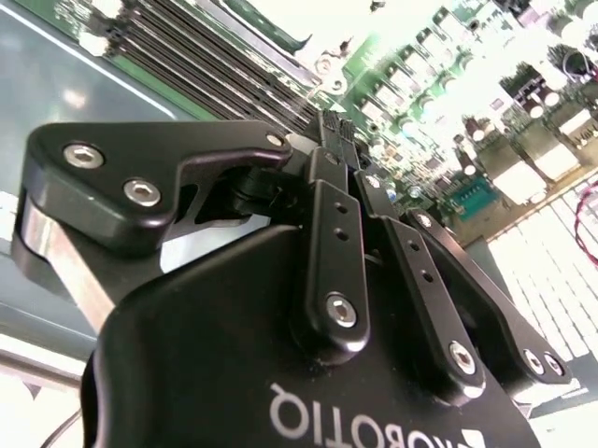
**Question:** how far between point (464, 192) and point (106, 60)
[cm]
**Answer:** ~21.5 centimetres

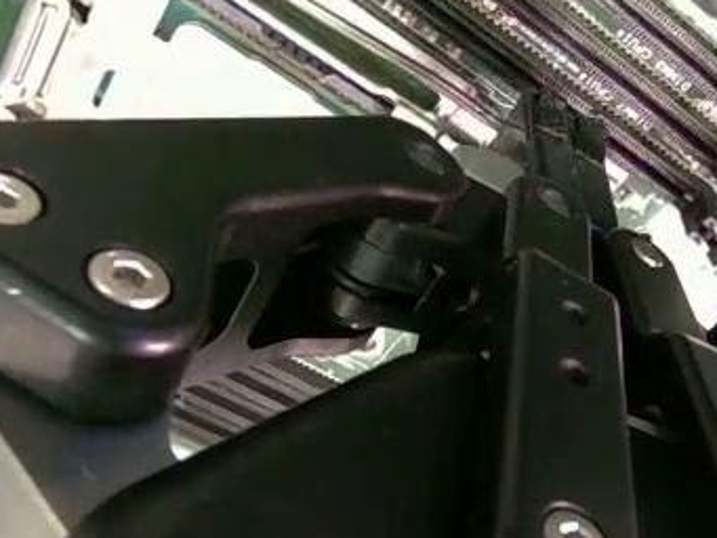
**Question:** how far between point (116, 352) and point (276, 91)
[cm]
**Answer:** ~9.0 centimetres

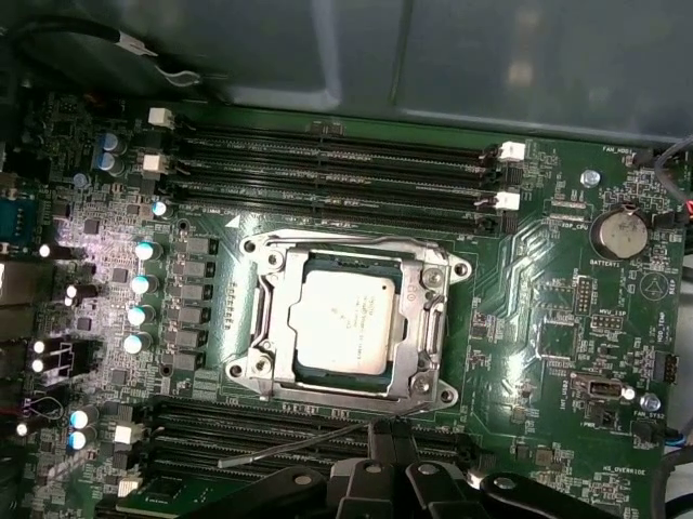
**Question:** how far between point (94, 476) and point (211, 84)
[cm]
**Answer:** ~18.4 centimetres

